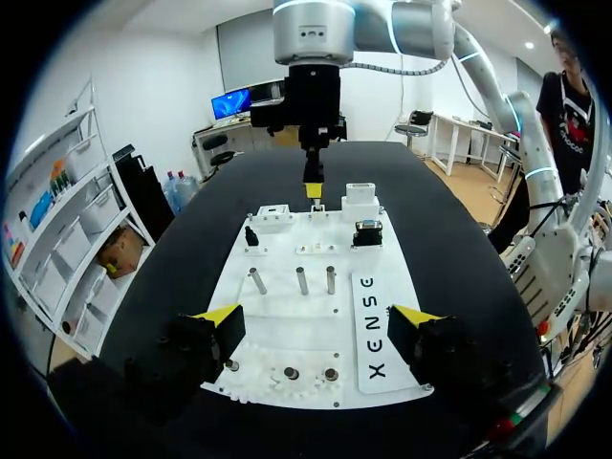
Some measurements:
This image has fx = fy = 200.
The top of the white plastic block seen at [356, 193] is six centimetres above the table.
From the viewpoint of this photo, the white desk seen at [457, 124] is one hundred sixty-two centimetres away.
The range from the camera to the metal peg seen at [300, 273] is twenty centimetres.
